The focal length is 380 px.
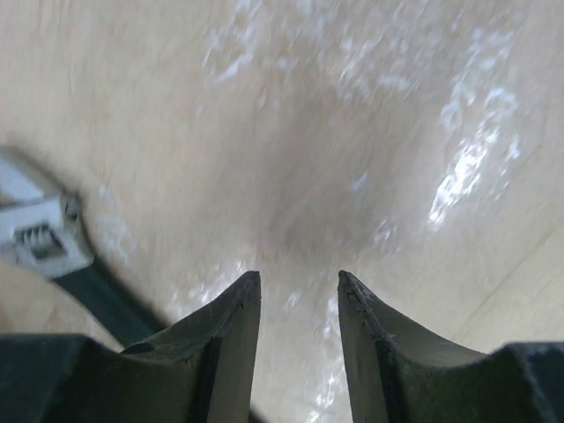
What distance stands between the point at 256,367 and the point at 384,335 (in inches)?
4.58

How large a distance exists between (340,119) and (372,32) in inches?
1.32

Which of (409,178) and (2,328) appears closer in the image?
(409,178)

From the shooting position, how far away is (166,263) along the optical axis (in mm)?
172

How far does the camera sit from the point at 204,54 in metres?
0.148

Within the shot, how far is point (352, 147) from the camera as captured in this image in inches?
5.98

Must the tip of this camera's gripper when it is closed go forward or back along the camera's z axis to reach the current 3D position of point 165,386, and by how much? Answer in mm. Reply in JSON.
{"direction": "back", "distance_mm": 100}

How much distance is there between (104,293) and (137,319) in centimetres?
1.9

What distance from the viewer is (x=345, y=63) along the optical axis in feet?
0.473

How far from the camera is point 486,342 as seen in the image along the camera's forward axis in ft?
0.553

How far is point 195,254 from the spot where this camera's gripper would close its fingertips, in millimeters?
50

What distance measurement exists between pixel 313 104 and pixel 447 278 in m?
0.093

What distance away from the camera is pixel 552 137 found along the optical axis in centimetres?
14.4

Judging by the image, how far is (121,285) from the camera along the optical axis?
6.96 inches

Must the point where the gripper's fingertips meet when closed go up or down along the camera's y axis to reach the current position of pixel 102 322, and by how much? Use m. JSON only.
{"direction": "down", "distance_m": 0.022}

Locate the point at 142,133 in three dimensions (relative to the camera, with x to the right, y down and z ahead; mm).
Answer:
(-56, -32, 158)

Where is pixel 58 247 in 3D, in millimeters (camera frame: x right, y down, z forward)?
(-95, 15, 167)

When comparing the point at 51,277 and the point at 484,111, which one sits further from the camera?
the point at 51,277

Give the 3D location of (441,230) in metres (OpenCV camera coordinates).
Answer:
(0.067, 0.008, 0.157)

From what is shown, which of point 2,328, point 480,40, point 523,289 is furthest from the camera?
point 2,328

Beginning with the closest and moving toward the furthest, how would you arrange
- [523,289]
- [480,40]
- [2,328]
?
[480,40] < [523,289] < [2,328]

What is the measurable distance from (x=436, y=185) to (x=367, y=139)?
0.112ft

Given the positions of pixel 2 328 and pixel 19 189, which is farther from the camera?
pixel 2 328

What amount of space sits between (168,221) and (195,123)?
0.043 metres

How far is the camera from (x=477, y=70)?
140 mm

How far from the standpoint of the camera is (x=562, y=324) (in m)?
0.163

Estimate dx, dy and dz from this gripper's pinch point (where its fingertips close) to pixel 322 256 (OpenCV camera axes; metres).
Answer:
(0.011, -0.009, 0.017)
